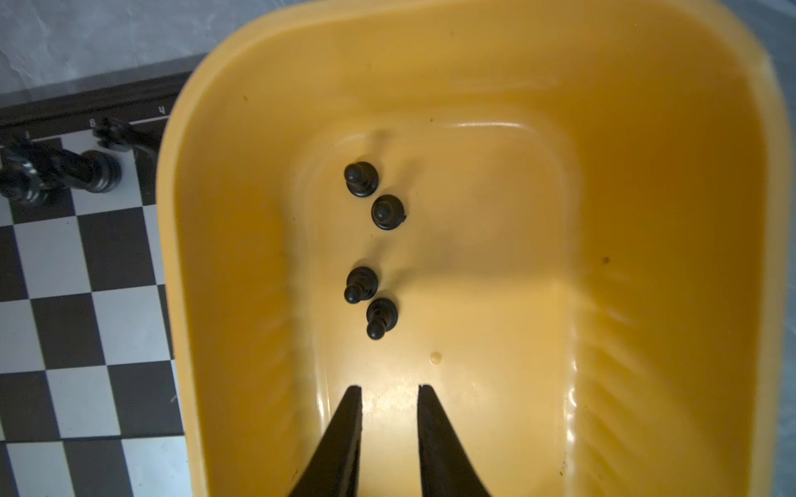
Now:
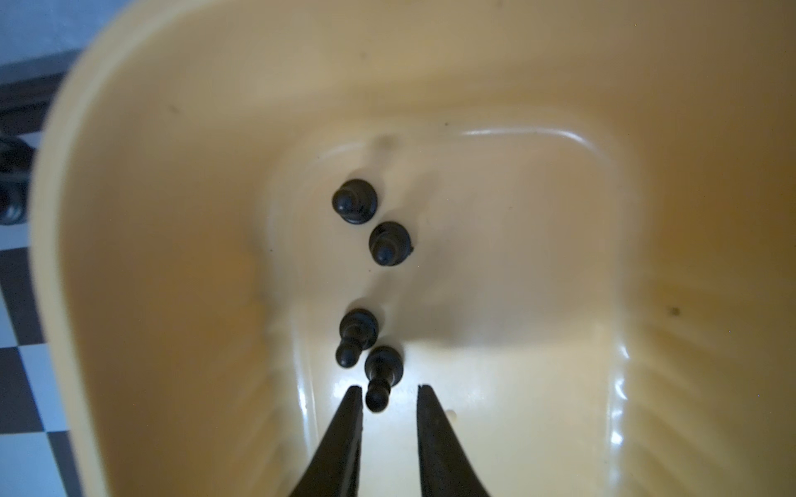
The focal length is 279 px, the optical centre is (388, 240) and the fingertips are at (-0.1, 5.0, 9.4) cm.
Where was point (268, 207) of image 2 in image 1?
[293, 183]
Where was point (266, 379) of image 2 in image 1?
[287, 322]
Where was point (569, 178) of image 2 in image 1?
[526, 162]
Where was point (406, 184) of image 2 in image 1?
[399, 166]
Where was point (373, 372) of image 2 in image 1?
[373, 314]
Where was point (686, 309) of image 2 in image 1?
[614, 256]
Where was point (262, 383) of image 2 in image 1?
[283, 325]
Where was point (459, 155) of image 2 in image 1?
[440, 143]
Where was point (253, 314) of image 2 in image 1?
[279, 266]
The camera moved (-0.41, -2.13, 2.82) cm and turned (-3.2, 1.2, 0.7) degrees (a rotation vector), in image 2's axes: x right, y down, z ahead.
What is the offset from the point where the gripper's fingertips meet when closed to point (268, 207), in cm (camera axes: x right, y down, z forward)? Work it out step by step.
Same point in image 1: (293, 183)
Lens distortion: small
Corrected for the turn = (293, 183) rotated by (3.2, -1.2, -0.7) degrees = (284, 167)
Parallax in y = 167 - 207 = -40 px
Pixels from centre = 167 - 240 = -73 px
Depth = (focal length * move down - pixels from centre * move ahead) / parallax = (279 * (-2.13) - (-73) * 2.82) / (-40) = (-594.27 - (-205.86)) / (-40) = -388.41 / (-40) = 9.7 cm
Right of the camera = (x - centre x) * depth / focal length = (268 - 388) * 9.7 / 279 = -4.2 cm
Down from the camera = (y - centre y) * depth / focal length = (207 - 240) * 9.7 / 279 = -1.1 cm
From the fingertips = (right, down, depth) - fingertips = (-4.2, -1.1, 9.7) - (-0.1, 5.0, 9.4) = (-4.1, -6.1, 0.3) cm
Is that point where the fingertips would close? no
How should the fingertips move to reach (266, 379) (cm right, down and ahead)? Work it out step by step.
Same point in image 1: (287, 322)
Lens distortion: small
Corrected for the turn = (287, 322) rotated by (3.2, -1.2, -0.7) degrees = (283, 307)
Parallax in y = 307 - 379 = -72 px
Pixels from centre = 307 - 240 = 67 px
Depth = (focal length * move down - pixels from centre * move ahead) / parallax = (279 * (-2.13) - 67 * 2.82) / (-72) = (-594.27 - 188.94) / (-72) = -783.21 / (-72) = 10.9 cm
Right of the camera ≈ -4.8 cm
Down from the camera ≈ 5.1 cm
From the fingertips = (right, down, depth) - fingertips = (-4.8, 5.1, 10.9) - (-0.1, 5.0, 9.4) = (-4.7, 0.1, 1.5) cm
Is that point where the fingertips would close? maybe
